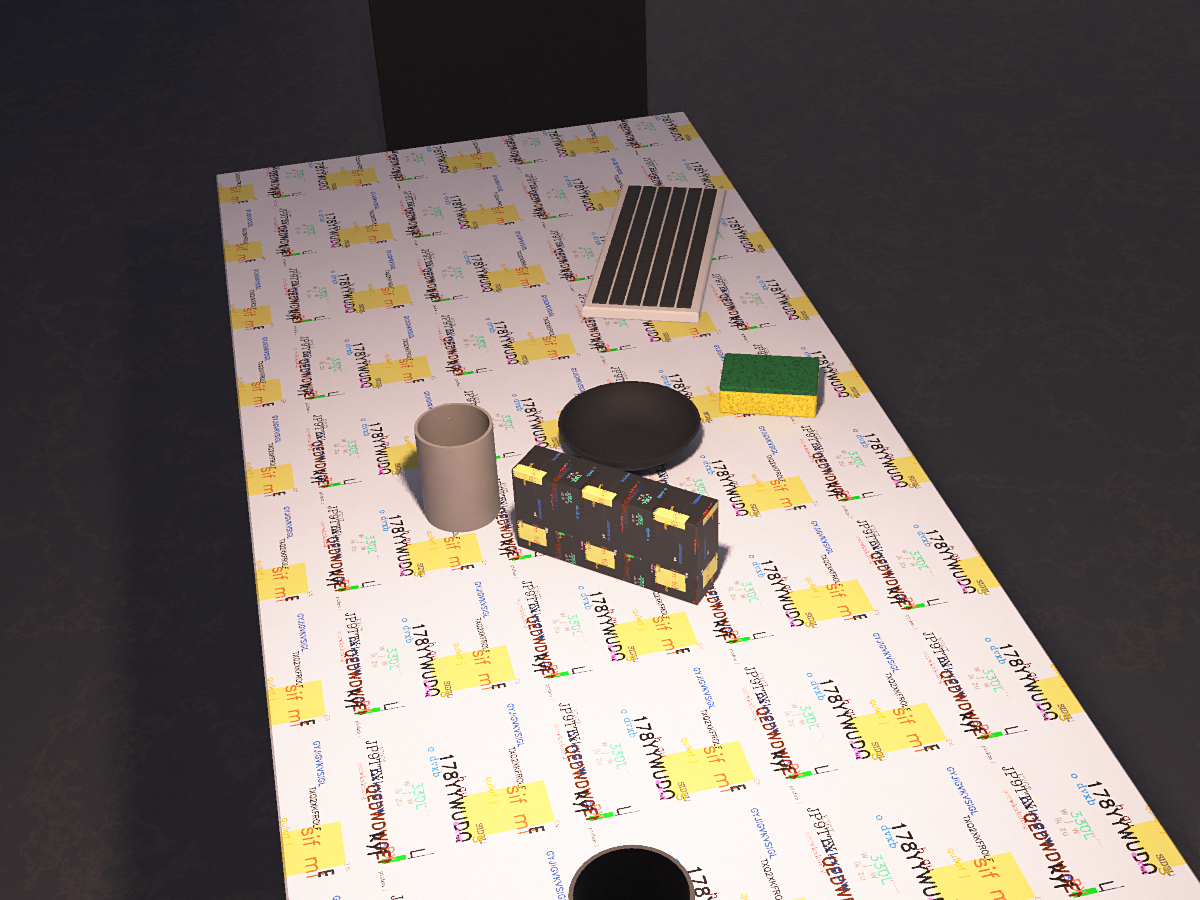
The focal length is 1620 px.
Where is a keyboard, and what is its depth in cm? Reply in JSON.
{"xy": [656, 254], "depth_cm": 189.3}
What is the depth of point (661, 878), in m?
1.076
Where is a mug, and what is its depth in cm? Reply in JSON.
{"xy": [457, 470], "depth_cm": 147.2}
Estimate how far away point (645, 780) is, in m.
1.259
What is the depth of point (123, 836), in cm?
219.3
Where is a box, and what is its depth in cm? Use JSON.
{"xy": [617, 523], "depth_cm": 141.3}
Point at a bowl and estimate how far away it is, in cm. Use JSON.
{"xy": [629, 424], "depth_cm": 163.8}
